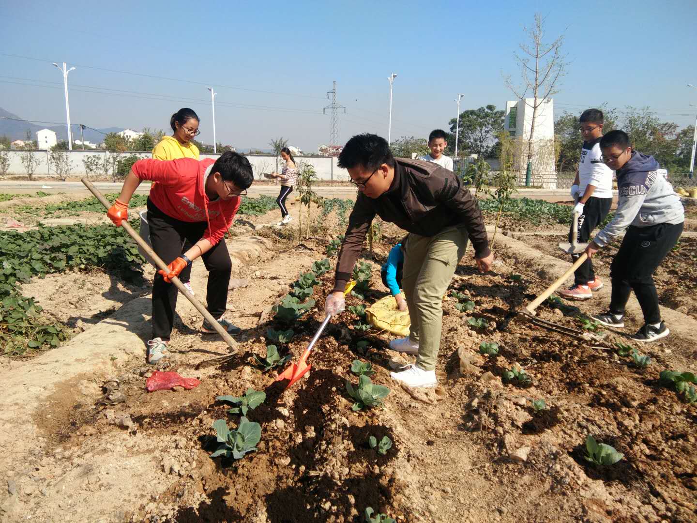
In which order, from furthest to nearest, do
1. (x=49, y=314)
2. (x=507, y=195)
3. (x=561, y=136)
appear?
1. (x=561, y=136)
2. (x=507, y=195)
3. (x=49, y=314)

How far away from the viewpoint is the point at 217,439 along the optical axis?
2295 millimetres

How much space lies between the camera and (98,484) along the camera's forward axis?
6.59ft

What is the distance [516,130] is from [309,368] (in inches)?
1206

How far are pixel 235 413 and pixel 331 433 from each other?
591 mm

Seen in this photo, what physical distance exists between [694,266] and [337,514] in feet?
23.3

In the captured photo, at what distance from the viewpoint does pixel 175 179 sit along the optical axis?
3.07 m

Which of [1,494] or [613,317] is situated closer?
[1,494]

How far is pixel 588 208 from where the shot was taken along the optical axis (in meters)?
5.07

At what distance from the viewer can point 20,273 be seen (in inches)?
179

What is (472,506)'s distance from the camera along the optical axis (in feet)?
6.64

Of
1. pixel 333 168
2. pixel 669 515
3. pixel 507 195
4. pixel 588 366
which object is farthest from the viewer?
pixel 333 168

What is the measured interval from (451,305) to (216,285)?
2.47 metres

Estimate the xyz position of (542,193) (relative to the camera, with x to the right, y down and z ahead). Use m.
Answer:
(10.47, -3.64, 23.75)

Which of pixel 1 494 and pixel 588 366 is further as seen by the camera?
pixel 588 366

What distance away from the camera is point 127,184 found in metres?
3.11

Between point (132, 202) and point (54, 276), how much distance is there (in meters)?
7.52

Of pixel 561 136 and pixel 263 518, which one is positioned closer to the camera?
pixel 263 518

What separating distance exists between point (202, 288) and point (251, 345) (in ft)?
5.89

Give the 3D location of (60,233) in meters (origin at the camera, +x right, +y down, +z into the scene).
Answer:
(-3.68, -0.36, 5.63)

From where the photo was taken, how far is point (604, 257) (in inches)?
279

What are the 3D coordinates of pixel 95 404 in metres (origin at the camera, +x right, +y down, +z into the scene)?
(-1.60, 0.90, 2.78)

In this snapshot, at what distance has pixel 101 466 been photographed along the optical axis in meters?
2.11
